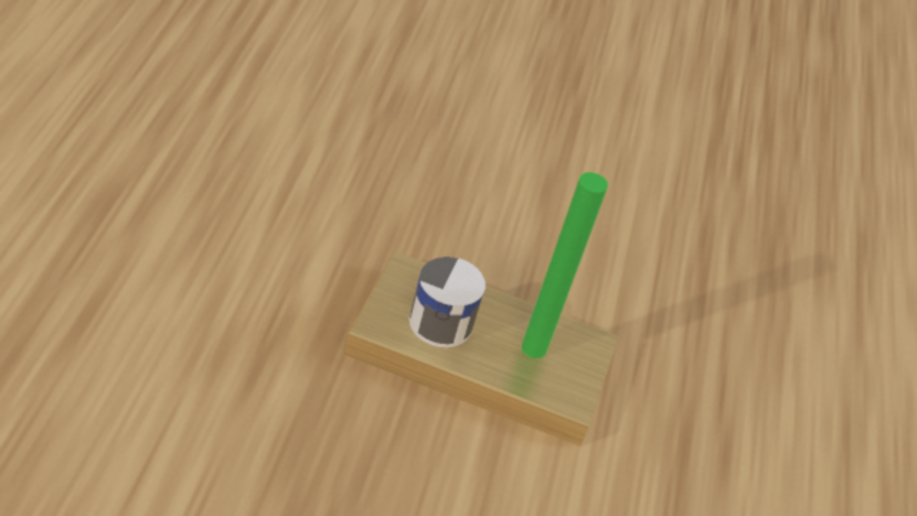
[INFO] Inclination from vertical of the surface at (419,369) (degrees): 1°
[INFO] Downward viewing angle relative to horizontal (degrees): 44°
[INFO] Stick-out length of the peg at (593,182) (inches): 2.3 inches
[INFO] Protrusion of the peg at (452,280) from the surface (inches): 0.6 inches
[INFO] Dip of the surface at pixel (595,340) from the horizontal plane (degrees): 0°
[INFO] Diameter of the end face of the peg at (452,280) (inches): 0.7 inches
